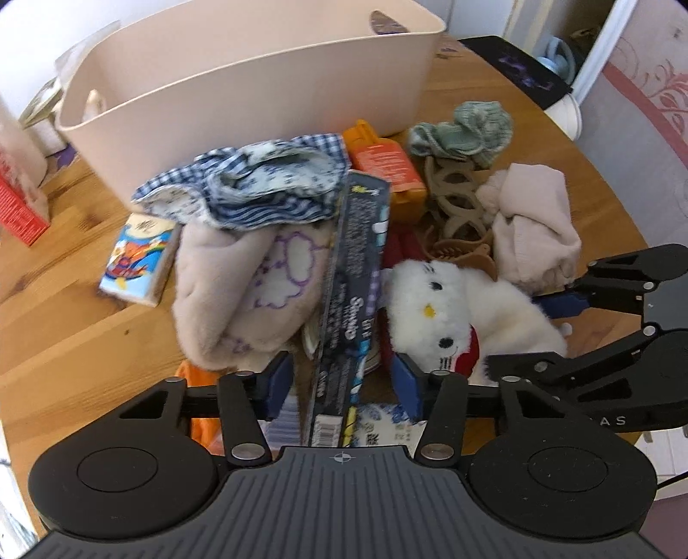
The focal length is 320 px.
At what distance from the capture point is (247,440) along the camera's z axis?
6.5 cm

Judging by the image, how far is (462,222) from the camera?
218 mm

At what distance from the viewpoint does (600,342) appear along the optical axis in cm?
24.7

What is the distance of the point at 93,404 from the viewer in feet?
0.582

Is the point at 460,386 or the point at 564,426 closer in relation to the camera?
the point at 564,426

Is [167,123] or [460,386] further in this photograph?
[167,123]

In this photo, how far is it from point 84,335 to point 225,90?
21.9cm

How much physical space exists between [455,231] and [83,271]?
1.049 feet

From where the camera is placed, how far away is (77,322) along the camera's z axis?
19.9 cm

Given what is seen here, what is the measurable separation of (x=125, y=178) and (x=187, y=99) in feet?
0.239

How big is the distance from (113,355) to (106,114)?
0.174 metres

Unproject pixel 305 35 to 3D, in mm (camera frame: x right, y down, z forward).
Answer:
(-44, -272, 260)

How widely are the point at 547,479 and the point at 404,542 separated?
32 millimetres

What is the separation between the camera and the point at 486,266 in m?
0.194

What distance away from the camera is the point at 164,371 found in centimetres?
19.9

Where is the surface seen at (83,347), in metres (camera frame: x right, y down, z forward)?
(-0.217, 0.047, 0.193)

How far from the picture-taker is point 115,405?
181 millimetres

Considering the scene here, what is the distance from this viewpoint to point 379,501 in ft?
0.158

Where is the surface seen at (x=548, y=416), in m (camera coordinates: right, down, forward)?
(0.060, 0.037, 0.076)

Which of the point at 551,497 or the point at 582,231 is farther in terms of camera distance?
the point at 582,231

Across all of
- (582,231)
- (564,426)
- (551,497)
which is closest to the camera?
(551,497)

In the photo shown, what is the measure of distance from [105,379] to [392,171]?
263 mm

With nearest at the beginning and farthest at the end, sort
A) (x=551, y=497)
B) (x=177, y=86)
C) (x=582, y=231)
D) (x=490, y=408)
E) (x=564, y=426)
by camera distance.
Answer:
(x=551, y=497)
(x=564, y=426)
(x=490, y=408)
(x=177, y=86)
(x=582, y=231)
